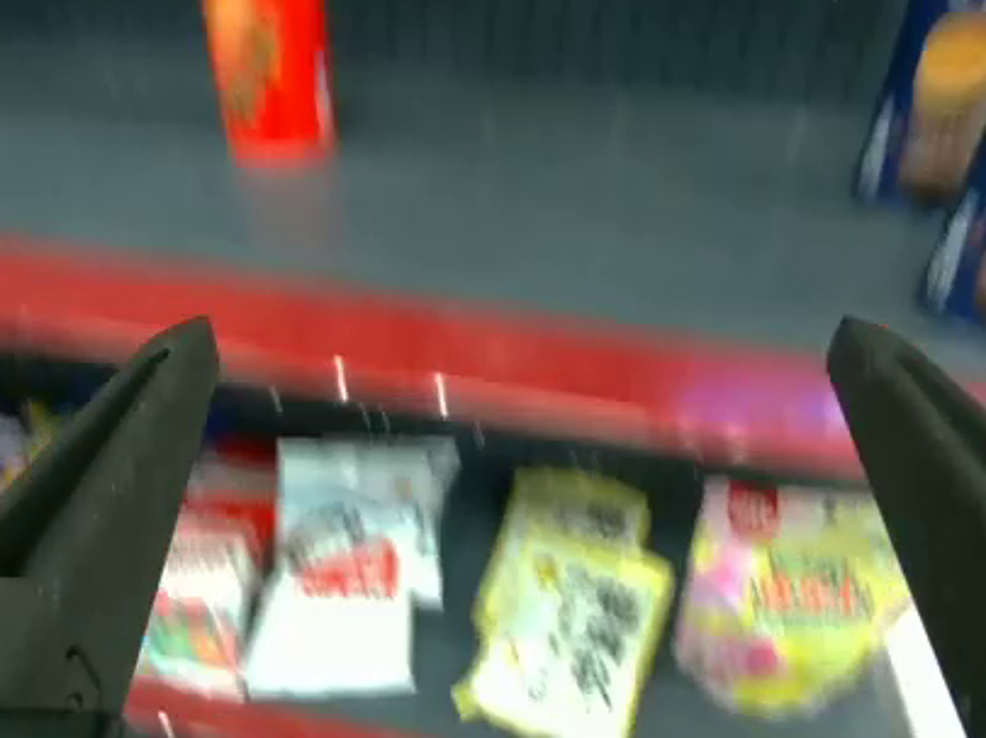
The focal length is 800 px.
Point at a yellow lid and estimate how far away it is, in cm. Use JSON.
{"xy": [972, 42], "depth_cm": 37.2}
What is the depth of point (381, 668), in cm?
66.3
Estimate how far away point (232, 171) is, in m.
0.450
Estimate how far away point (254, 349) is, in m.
0.368
